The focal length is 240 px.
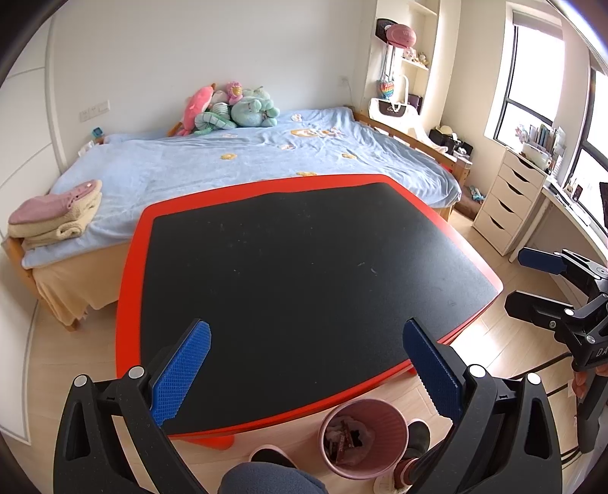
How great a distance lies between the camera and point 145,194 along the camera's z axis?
657 millimetres

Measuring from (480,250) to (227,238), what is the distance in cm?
154.4

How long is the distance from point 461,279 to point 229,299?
42.6 cm

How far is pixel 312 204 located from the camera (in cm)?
52.7

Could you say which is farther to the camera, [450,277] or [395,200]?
[395,200]

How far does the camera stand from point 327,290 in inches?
13.84

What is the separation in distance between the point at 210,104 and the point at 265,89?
0.416m

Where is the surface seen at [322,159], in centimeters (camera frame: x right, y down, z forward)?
(7.4, -36.0, 92.0)

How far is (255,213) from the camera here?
0.487 meters

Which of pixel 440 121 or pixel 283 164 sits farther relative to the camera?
pixel 440 121

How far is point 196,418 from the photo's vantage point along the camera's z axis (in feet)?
0.634

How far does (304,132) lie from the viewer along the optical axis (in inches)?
48.59

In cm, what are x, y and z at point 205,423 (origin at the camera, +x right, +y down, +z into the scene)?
(-11.2, 19.7, 19.1)

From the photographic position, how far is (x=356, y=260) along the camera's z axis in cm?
40.4

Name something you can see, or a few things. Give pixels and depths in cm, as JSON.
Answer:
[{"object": "blue cover", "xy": [228, 159], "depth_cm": 86.6}, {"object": "pink trash bin", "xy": [361, 438], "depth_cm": 49.6}]

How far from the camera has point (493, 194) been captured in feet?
3.938

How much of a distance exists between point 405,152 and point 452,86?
59.13 inches

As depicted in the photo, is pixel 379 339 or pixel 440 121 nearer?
pixel 379 339
